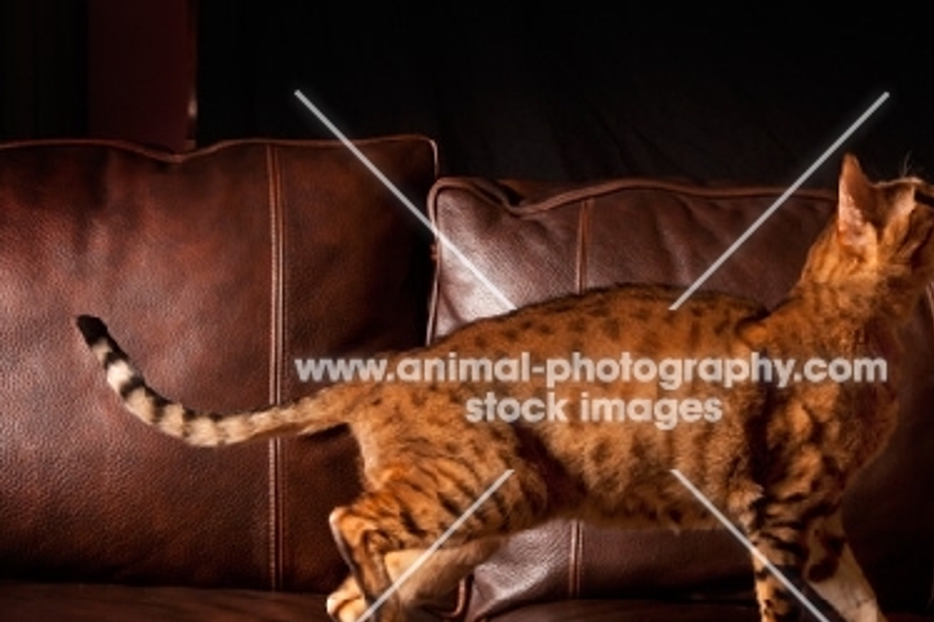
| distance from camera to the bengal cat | 177 centimeters. |
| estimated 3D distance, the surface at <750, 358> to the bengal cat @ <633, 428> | 11 centimeters. |
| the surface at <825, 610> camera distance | 183 centimeters. |
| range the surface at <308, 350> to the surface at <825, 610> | 49 centimeters. |
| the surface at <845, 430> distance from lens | 177 centimeters. |
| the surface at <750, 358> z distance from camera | 177 centimeters. |
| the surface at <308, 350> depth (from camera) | 196 centimeters. |
